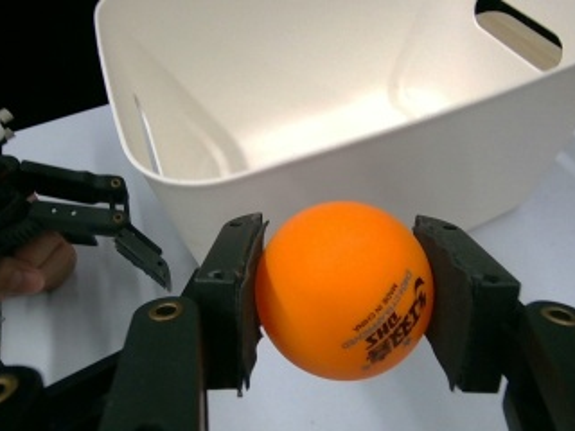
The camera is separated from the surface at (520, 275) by 26.4 cm.
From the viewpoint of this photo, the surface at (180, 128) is 30.9 cm away.
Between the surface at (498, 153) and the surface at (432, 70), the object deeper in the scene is the surface at (432, 70).
